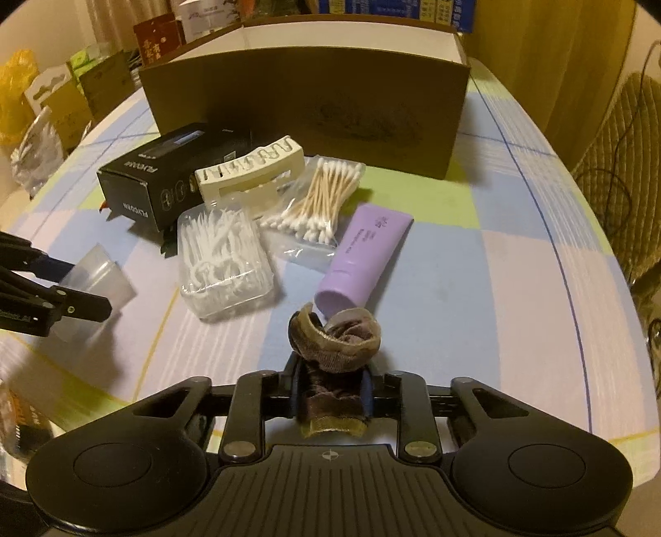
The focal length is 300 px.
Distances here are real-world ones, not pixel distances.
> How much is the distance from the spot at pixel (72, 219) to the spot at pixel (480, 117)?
around 55 centimetres
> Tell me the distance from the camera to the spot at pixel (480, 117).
around 35 centimetres
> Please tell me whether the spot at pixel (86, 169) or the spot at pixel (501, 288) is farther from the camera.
the spot at pixel (86, 169)
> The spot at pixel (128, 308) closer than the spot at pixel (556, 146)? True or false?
true
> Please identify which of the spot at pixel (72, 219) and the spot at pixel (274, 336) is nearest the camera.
the spot at pixel (274, 336)
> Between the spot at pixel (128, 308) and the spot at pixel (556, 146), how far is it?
around 108 centimetres
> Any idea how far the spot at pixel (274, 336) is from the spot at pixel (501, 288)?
around 16 centimetres
